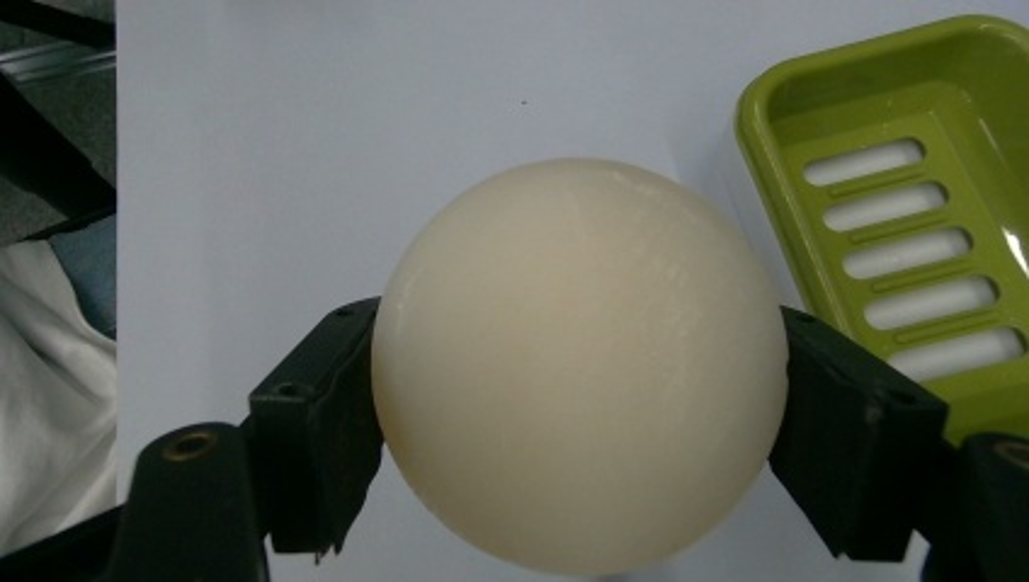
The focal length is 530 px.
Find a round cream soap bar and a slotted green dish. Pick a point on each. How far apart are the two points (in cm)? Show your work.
Round cream soap bar: pixel (581, 345), depth ≈ 7.1 cm
Slotted green dish: pixel (916, 90), depth ≈ 18.0 cm
Offset across the image ≈ 15.0 cm
Depth offset = 18.0 − 7.1 = 10.9 cm
Total distance = √(offset across the image² + depth offset²) = √(15.0² + 10.9²) = 18.5 cm
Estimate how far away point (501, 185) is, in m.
0.079
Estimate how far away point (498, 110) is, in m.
0.214
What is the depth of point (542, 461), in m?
0.073
